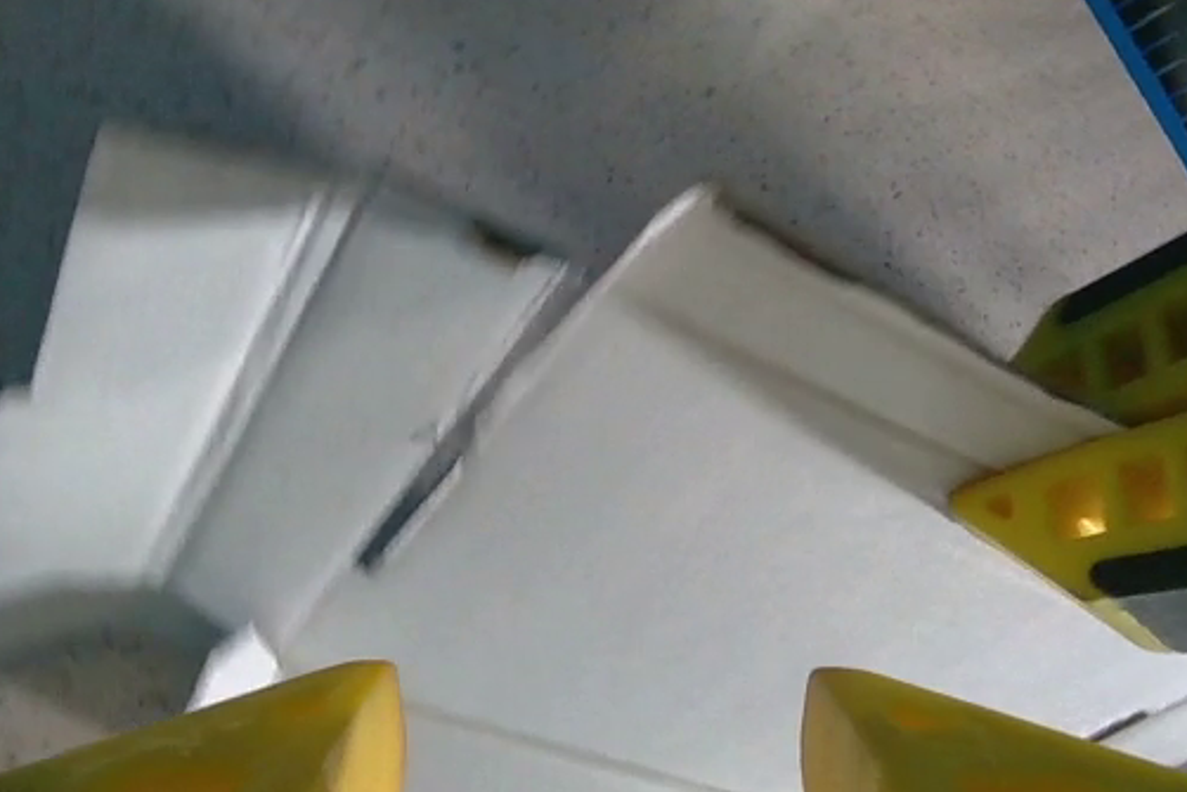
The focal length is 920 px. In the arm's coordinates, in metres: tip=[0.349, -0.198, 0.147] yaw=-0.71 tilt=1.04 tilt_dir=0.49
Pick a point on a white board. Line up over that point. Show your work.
White board: at (708, 523)
Where the gripper would land: (271, 776)
Error right in the image ~ 0.052 m
Error up in the image ~ 0.041 m
Image right, in the arm's axes = (cos(yaw), sin(yaw)) = (cos(-0.71), sin(-0.71)) = (0.758, -0.652)
Image up, in the arm's axes = (-sin(yaw), cos(yaw)) = (0.652, 0.758)
Move = error right * image right + error up * image up = 0.052 * (0.758, -0.652) + 0.041 * (0.652, 0.758) = (0.066, -0.003) m
Goal = tip + move = (0.349, -0.198) + (0.066, -0.003) = (0.415, -0.201) m
Length of the move = sqrt(0.066**2 + (-0.003)**2) = 0.066 m
Lined up before the move (within 0.02 m)? 0.066 >= 0.02, so no
